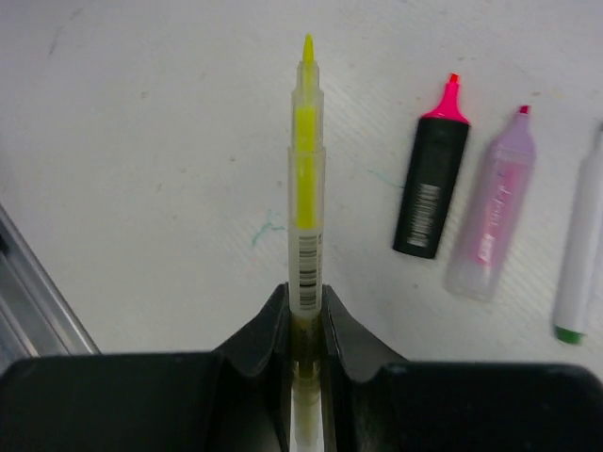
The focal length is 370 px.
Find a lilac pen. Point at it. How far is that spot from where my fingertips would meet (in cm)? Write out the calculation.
Where the fingertips would meet: at (305, 276), depth: about 14.9 cm
Lilac pen: at (478, 258), depth: about 18.5 cm
Ahead = object depth - fingertip depth = 18.5 - 14.9 = 3.6 cm
Right of the fingertips: about 8.6 cm
Down from the fingertips: about -0.5 cm
Total distance = sqrt(ahead^2 + right^2 + down^2) = sqrt(3.6^2 + 8.6^2 + (-0.5)^2) = 9.3 cm
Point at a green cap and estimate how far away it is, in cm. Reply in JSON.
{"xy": [568, 336], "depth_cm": 18.4}
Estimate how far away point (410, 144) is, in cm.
20.9
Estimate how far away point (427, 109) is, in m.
0.207
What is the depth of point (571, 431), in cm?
3.0
